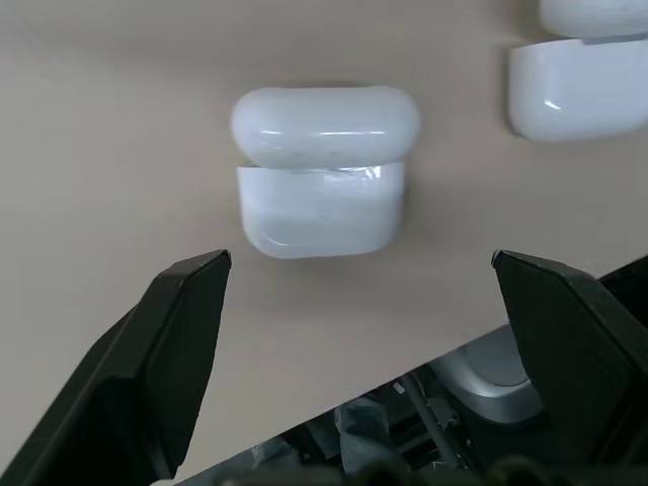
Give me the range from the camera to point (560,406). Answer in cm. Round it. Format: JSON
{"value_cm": 7}
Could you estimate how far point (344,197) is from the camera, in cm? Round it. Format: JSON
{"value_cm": 11}
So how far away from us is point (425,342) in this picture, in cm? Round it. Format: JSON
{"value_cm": 14}
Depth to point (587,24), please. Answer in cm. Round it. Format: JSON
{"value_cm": 9}
